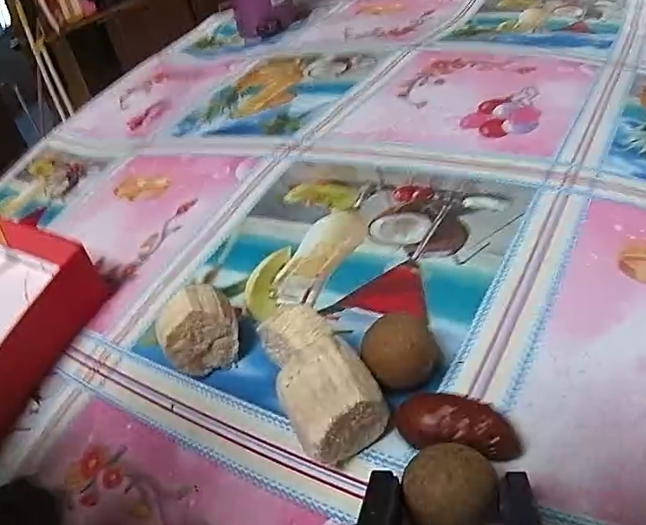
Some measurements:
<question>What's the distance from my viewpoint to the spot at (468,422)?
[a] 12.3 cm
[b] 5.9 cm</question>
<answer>[a]</answer>
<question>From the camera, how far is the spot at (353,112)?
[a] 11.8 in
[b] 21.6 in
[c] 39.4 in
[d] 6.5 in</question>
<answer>[a]</answer>
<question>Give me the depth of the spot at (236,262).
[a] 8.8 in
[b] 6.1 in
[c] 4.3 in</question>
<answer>[a]</answer>
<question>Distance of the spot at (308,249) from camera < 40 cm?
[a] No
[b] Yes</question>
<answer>[b]</answer>
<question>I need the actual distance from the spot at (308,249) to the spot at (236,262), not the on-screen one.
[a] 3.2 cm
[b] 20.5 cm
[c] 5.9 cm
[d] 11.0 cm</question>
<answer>[a]</answer>
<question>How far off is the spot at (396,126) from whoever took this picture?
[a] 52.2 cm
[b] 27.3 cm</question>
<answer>[b]</answer>
